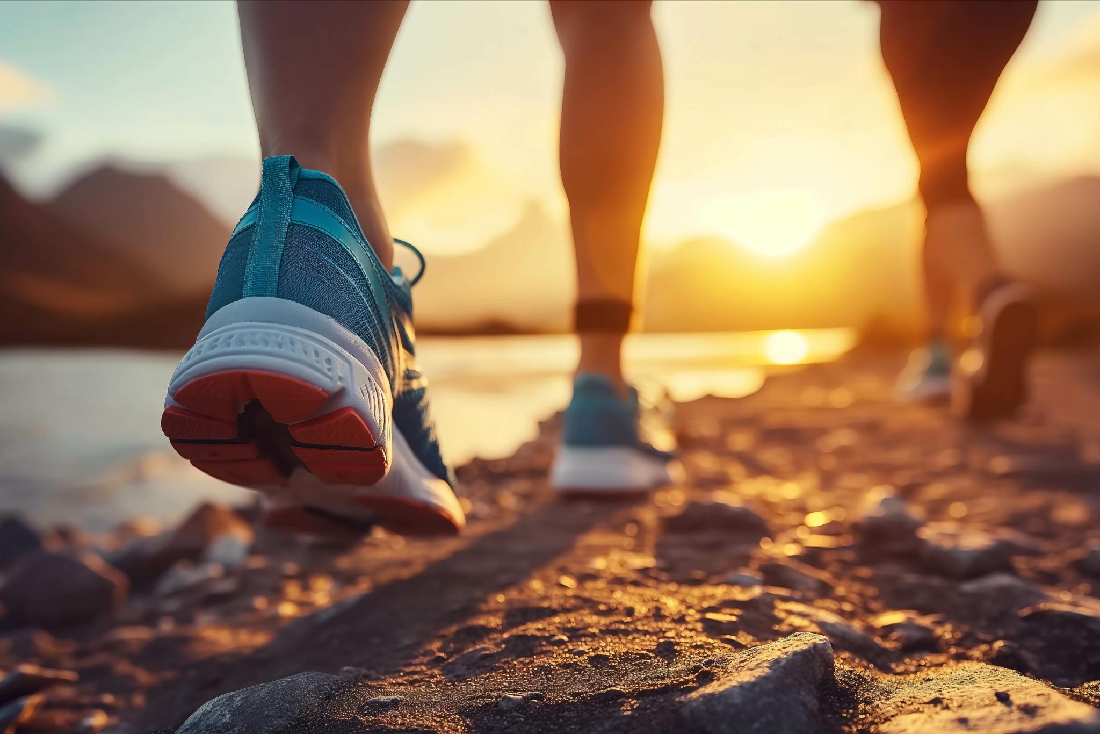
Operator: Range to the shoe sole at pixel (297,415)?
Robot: 28.5 centimeters
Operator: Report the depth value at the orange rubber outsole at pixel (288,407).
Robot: 28.2 centimeters
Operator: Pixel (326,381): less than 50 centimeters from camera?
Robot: Yes
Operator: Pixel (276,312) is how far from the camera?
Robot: 29.1 centimeters
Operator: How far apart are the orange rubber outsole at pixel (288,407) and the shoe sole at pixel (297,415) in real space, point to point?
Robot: 0.5 centimeters
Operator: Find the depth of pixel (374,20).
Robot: 35.7 centimeters
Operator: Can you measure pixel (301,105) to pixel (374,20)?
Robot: 5.5 centimeters
